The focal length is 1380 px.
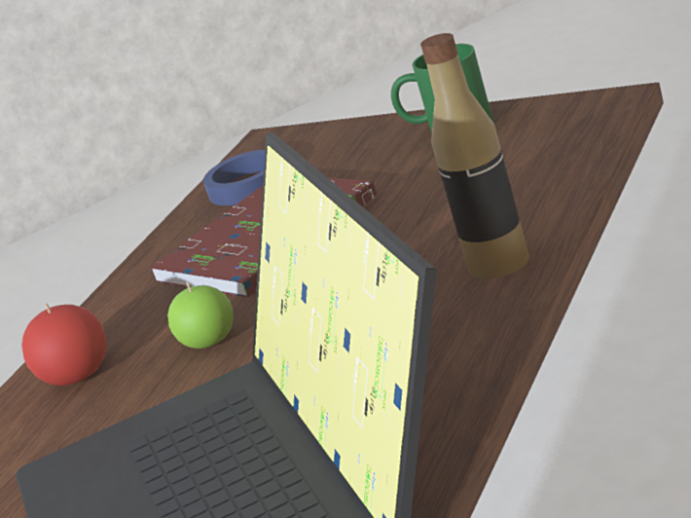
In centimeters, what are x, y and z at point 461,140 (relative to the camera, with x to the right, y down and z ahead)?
(10.4, -10.6, 123.4)

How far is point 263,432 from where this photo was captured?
1152mm

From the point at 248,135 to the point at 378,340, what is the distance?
902mm

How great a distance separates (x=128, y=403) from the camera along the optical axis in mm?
1290

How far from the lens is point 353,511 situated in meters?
1.022

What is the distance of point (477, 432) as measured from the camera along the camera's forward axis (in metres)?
1.085

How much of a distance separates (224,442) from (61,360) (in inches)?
9.35

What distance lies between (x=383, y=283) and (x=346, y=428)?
0.140 meters

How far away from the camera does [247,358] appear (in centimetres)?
129.9

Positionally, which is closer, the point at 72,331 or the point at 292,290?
the point at 292,290

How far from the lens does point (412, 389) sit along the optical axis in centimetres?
91.9

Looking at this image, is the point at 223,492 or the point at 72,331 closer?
the point at 223,492

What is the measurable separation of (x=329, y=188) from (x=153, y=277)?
1.689ft

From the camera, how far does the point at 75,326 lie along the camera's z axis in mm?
1321

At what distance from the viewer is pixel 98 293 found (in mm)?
1528

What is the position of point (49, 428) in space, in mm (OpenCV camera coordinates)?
(-277, 159, 1292)

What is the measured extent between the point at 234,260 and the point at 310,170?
1.248ft

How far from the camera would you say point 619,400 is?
102.10 inches

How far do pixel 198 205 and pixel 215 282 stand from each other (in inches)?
9.80

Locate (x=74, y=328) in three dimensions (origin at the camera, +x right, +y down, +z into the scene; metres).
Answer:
(-0.259, 0.067, 1.320)
